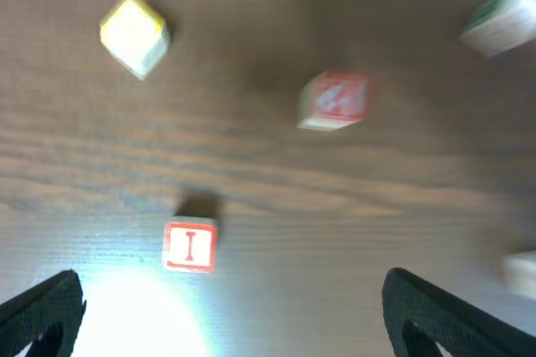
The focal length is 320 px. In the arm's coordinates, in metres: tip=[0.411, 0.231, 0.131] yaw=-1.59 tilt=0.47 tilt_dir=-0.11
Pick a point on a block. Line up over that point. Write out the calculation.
Block: pixel (192, 231)
Where the gripper would land: (219, 231)
Gap right in the picture ≈ -0.018 m
Gap up in the picture ≈ 0.005 m
Picture right, in the arm's axes = (cos(yaw), sin(yaw)) = (cos(-1.59), sin(-1.59)) = (-0.019, -1.000)
Picture up, in the arm's axes = (-sin(yaw), cos(yaw)) = (1.000, -0.019)
Move = gap right × picture right + gap up × picture up = -0.018 × (-0.019, -1.000) + 0.005 × (1.000, -0.019) = (0.005, 0.018) m
New position = tip + move = (0.411, 0.231) + (0.005, 0.018) = (0.416, 0.249) m
Length of the move = √(0.005² + 0.018²) = 0.019 m
Lined up to begin with (within 0.02 m)? 0.019 < 0.02, so yes
